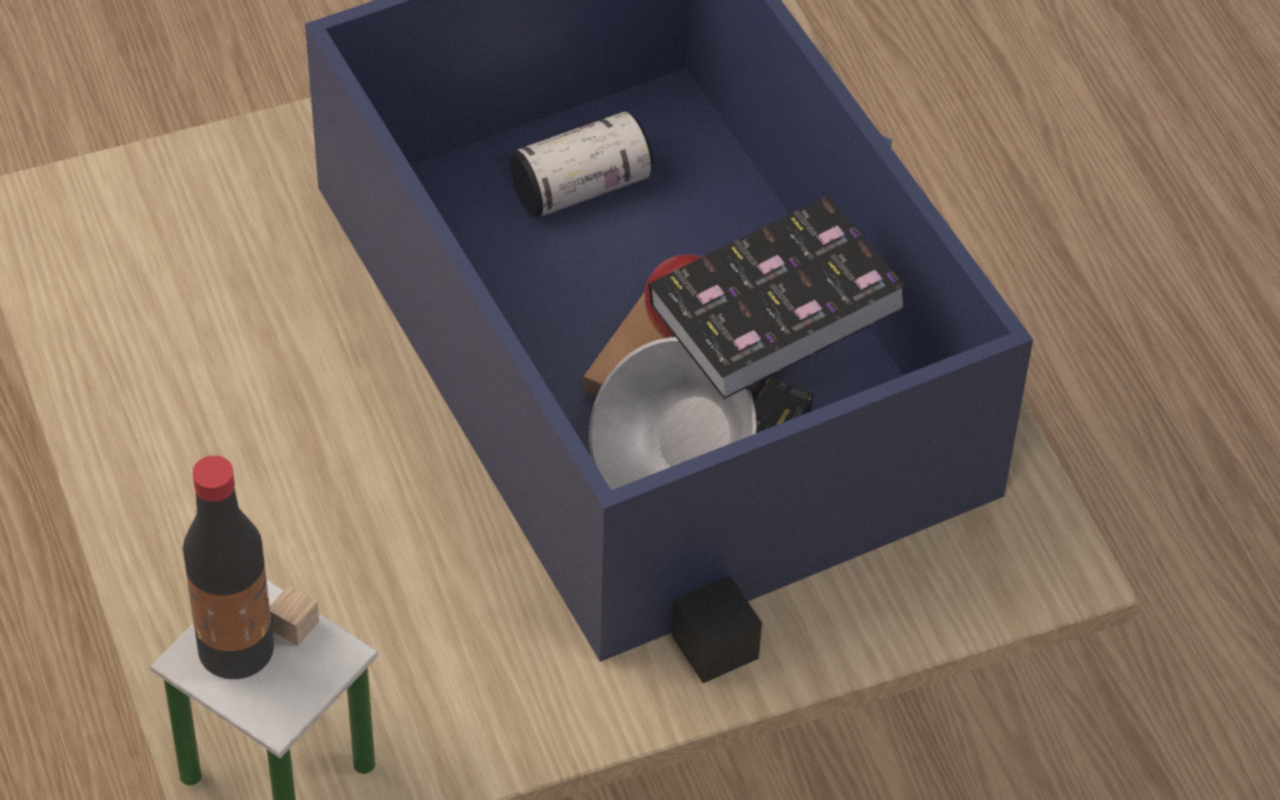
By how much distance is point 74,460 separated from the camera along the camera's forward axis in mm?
2907

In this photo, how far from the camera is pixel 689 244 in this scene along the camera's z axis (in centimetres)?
307.6

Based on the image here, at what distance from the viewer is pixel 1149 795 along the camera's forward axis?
3.442 meters

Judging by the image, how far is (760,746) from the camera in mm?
3468

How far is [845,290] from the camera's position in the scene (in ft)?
9.195

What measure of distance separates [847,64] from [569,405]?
4.117ft

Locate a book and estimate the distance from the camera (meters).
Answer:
(776, 296), 2.805 meters

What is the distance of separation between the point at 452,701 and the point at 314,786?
0.458ft

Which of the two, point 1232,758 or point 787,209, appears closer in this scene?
point 787,209

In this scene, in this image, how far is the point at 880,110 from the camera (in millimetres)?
4043

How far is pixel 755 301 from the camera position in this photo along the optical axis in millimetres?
2803

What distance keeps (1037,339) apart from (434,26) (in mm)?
1081

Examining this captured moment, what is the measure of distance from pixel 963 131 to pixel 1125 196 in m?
0.216

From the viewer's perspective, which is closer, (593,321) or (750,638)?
(750,638)

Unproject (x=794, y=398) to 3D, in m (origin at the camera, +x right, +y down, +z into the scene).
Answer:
(0.137, -0.001, 2.914)

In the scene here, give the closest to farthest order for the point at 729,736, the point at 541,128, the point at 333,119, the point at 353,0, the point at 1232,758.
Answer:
1. the point at 729,736
2. the point at 333,119
3. the point at 541,128
4. the point at 1232,758
5. the point at 353,0

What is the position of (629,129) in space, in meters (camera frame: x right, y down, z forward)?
(-0.010, -0.254, 3.076)

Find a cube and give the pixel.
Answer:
(294, 615)

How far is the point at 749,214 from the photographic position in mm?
3101
